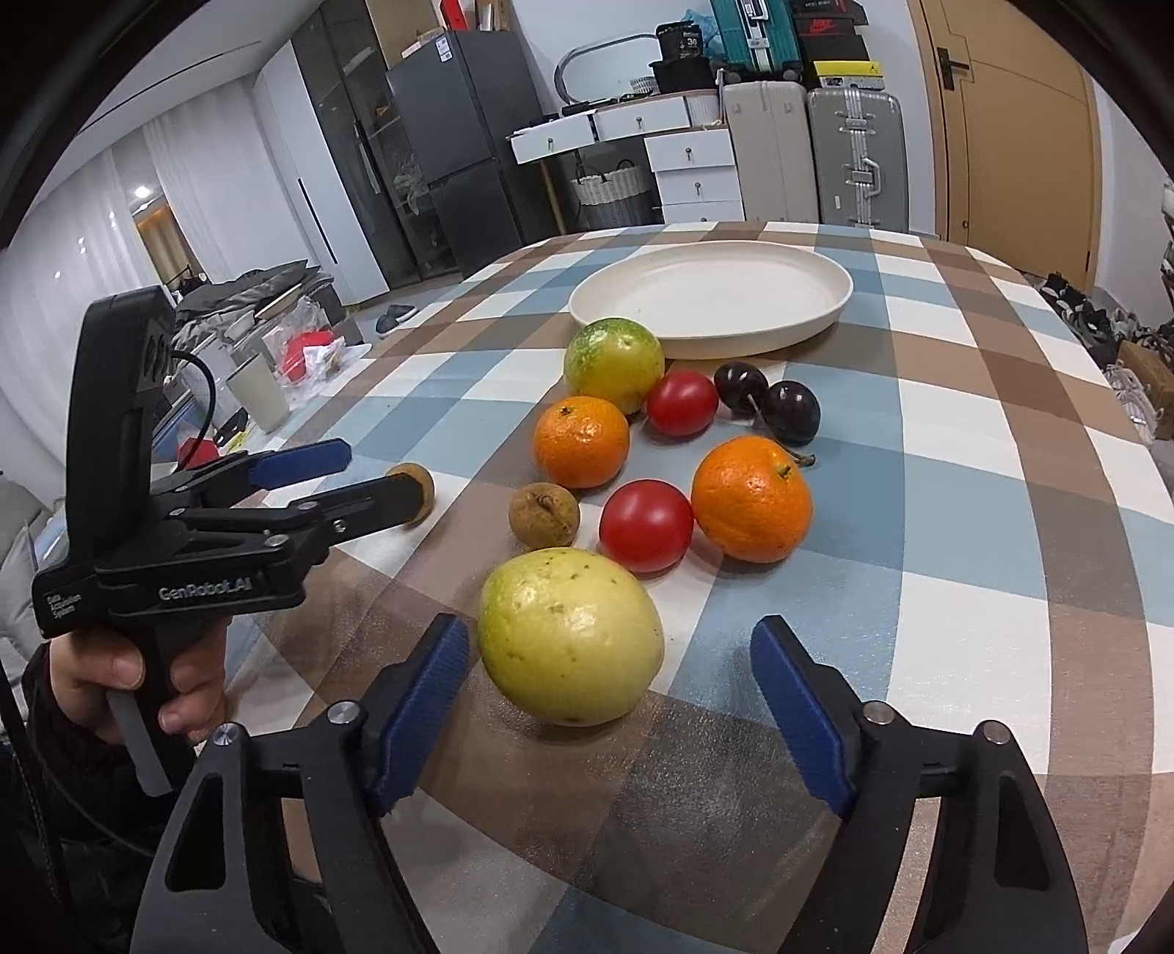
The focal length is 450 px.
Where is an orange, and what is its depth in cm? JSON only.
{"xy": [752, 498], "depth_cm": 14.2}
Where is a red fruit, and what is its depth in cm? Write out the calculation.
Pixel: (646, 525)
Endpoints: (599, 526), (693, 526)
Apparent size = 693 - 599 = 94 px
Actual size ≈ 3.4 cm
Distance = focal length * actual size / apparent size = 450 * 3.4 / 94 = 16.3 cm
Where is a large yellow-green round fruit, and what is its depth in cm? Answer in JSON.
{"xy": [569, 630], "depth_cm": 11.0}
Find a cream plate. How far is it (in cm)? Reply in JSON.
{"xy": [711, 299], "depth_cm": 33.0}
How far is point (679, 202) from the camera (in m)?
1.696
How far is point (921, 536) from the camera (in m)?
0.152
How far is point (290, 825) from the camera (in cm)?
11.6
